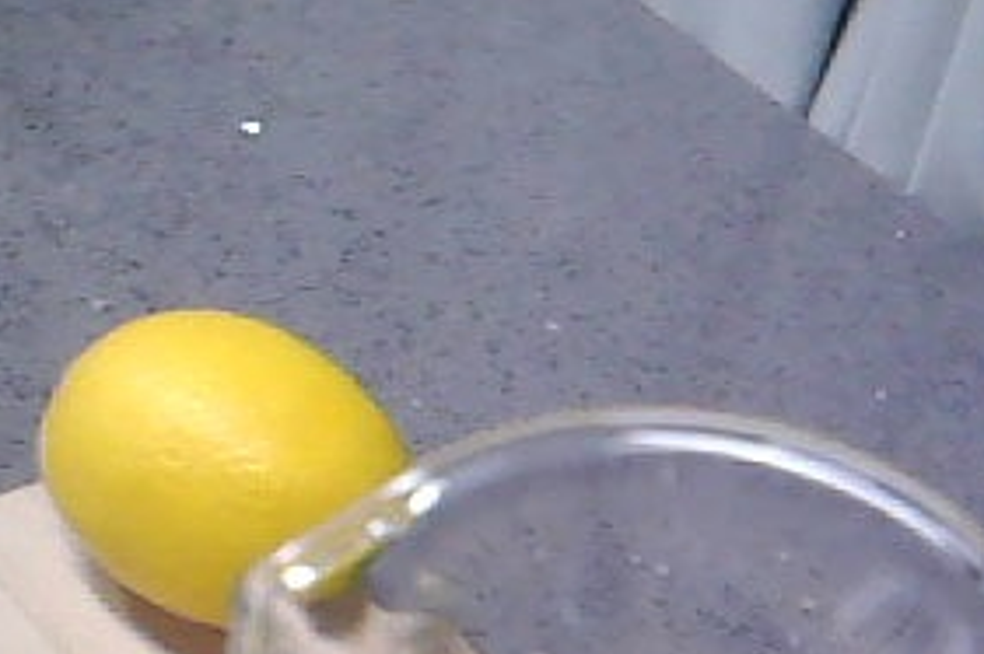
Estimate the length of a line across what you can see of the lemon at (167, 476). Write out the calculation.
Real size ~ 6.2 cm
Edges: (89, 547), (313, 346)
Size in the image = sqrt((313 - 89)**2 + (547 - 346)**2) = 301 px
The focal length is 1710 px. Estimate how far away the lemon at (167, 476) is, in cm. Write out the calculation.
Distance from the camera = focal length * real size / size in the image = 1710 * 6.2 / 301 = 35.2 cm
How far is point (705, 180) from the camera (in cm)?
62.9
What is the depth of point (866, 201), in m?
0.655
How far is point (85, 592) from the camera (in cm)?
37.6
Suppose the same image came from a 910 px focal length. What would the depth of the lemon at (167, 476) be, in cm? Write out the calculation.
Distance from the camera = focal length * real size / size in the image = 910 * 6.2 / 301 = 18.7 cm
